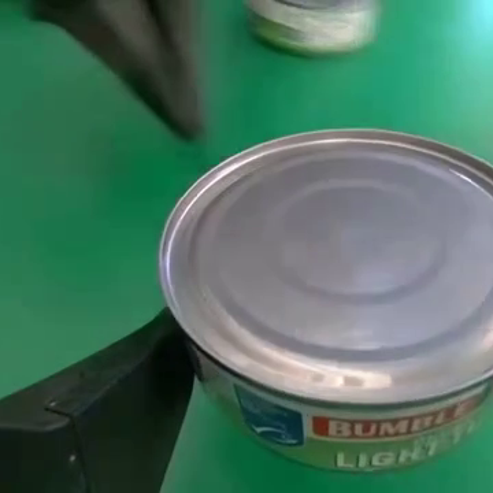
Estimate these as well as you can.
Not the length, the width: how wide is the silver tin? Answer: My estimate is 76mm.
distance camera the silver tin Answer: 88mm, roughly.
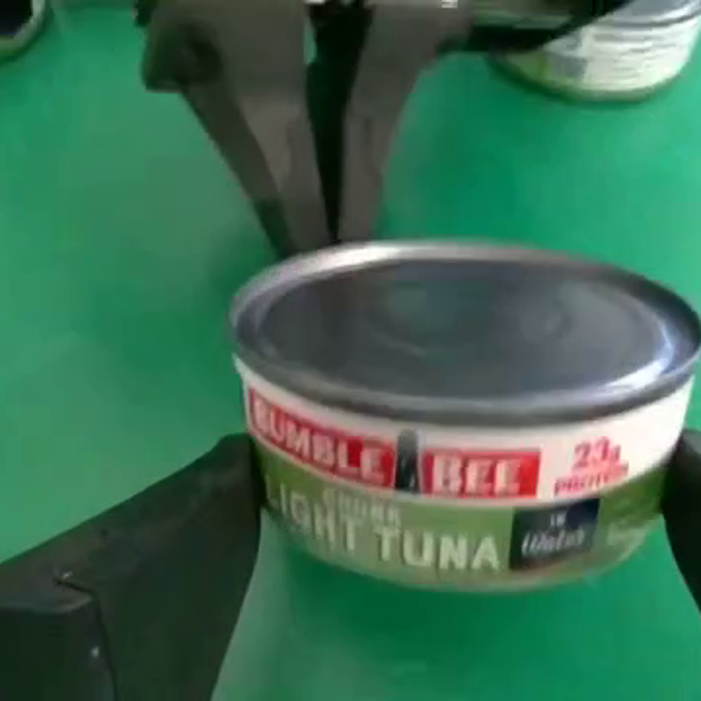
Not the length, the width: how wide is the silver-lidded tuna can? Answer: My estimate is 68mm.
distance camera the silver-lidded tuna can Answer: 82mm, roughly.
